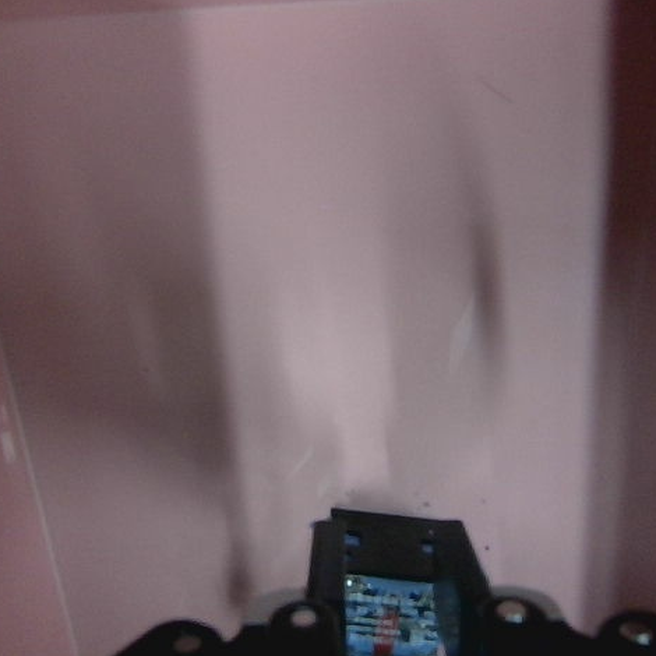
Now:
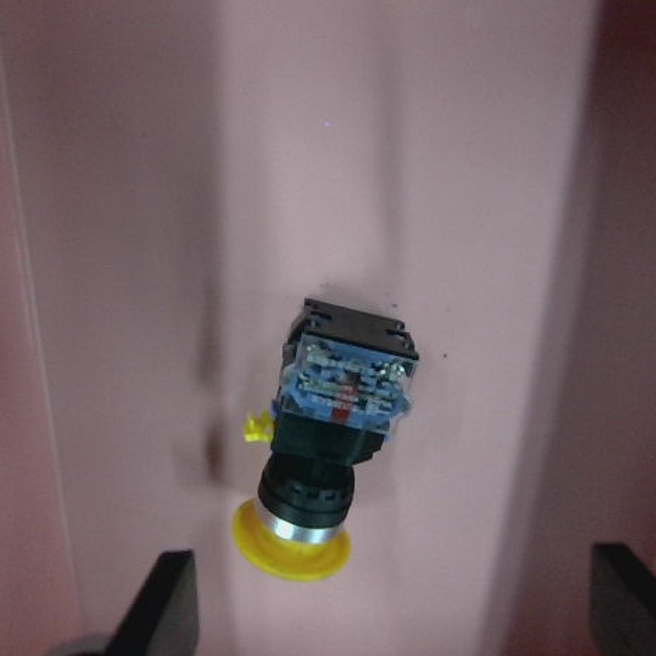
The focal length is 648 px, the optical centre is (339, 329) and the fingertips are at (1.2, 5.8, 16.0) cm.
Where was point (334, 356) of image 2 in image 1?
[369, 591]
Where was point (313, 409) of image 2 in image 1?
[352, 647]
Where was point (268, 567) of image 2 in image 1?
out of view
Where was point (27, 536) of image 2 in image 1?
out of view
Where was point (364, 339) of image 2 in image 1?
[399, 568]
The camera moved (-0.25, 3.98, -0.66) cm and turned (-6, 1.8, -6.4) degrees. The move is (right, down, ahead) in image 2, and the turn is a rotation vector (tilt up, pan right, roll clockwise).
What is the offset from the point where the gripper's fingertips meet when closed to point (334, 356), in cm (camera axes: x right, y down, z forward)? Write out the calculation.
In image 1: (369, 591)
Lens distortion: small
With the camera's turn undone = (369, 591) rotated by (6, -1.8, 6.4) degrees = (323, 516)
Disparity in y = 516 − 356 = 160 px
Pixels from centre = 516 − 329 = 187 px
Depth = (focal length × move down − pixels from centre × move ahead) ÷ disparity = (648 × 3.98 − 187 × (-0.66)) ÷ 160 = (2579.04 − (-123.42)) ÷ 160 = 2702.46 ÷ 160 = 16.9 cm
Right of the camera = (x − centre x) × depth ÷ focal length = (334 − 339) × 16.9 ÷ 648 = -0.1 cm
Down from the camera = (y − centre y) × depth ÷ focal length = (356 − 329) × 16.9 ÷ 648 = 0.7 cm
Offset = (right, down, depth) − fingertips = (-0.1, 0.7, 16.9) − (1.2, 5.8, 16.0) = (-1.3, -5.1, 0.9) cm
If I closed now, would that point be between the fingertips? no
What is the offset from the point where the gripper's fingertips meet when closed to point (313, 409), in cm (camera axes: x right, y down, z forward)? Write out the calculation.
In image 1: (352, 647)
Lens distortion: small
With the camera's turn undone = (352, 647) rotated by (6, -1.8, 6.4) degrees = (301, 565)
Disparity in y = 565 − 409 = 156 px
Pixels from centre = 565 − 329 = 236 px
Depth = (focal length × move down − pixels from centre × move ahead) ÷ disparity = (648 × 3.98 − 236 × (-0.66)) ÷ 156 = (2579.04 − (-155.76)) ÷ 156 = 2734.8 ÷ 156 = 17.5 cm
Right of the camera = (x − centre x) × depth ÷ focal length = (313 − 339) × 17.5 ÷ 648 = -0.7 cm
Down from the camera = (y − centre y) × depth ÷ focal length = (409 − 329) × 17.5 ÷ 648 = 2.2 cm
Offset = (right, down, depth) − fingertips = (-0.7, 2.2, 17.5) − (1.2, 5.8, 16.0) = (-1.9, -3.6, 1.5) cm
If I closed now, would that point be between the fingertips? no
